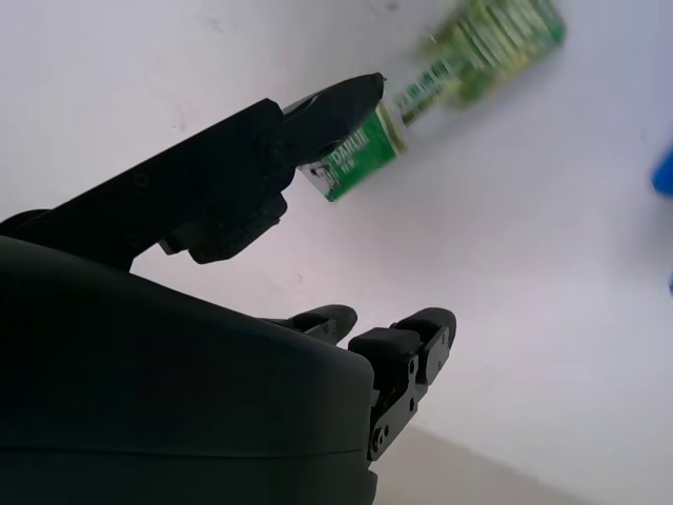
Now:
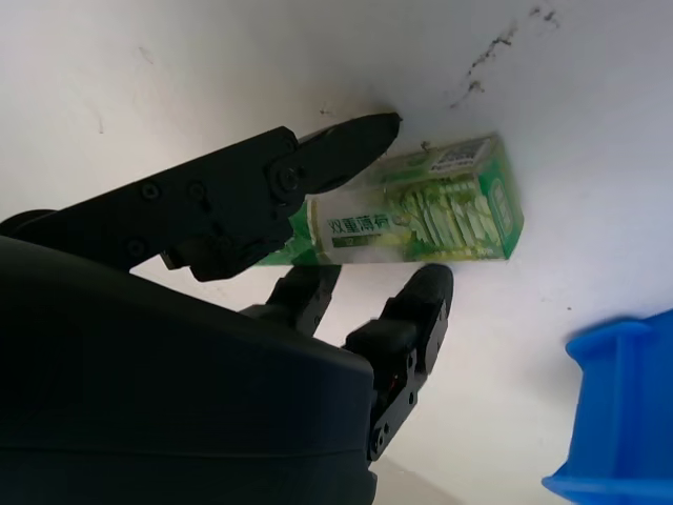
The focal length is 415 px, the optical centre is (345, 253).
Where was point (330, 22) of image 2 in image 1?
out of view
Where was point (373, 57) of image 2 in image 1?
out of view
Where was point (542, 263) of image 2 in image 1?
[582, 66]
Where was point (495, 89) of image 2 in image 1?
out of view
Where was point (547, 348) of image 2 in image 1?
[619, 172]
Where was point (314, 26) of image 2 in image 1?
out of view
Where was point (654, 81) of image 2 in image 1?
out of view
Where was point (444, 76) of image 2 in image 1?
out of view
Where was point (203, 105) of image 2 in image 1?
[258, 44]
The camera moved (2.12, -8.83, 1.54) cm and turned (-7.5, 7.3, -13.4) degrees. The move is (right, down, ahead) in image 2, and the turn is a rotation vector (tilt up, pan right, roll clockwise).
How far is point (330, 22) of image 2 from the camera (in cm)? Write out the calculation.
In image 1: out of view, so can't triangulate
Depth by eye ≈ 13.9 cm
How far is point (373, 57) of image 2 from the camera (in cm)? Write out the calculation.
In image 1: out of view, so can't triangulate
Depth by eye ≈ 14.1 cm
